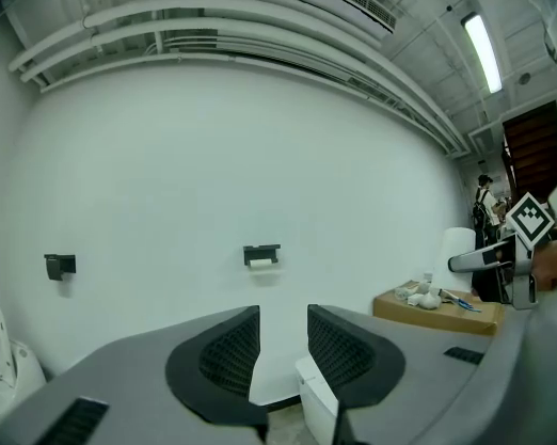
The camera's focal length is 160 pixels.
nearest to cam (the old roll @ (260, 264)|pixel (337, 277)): the old roll @ (260, 264)
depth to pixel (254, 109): 39.6 inches
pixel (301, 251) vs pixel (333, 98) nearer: pixel (301, 251)
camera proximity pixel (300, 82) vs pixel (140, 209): pixel (140, 209)
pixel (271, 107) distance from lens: 41.3 inches
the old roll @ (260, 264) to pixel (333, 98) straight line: 62.7 inches
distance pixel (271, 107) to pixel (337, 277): 51.7 inches
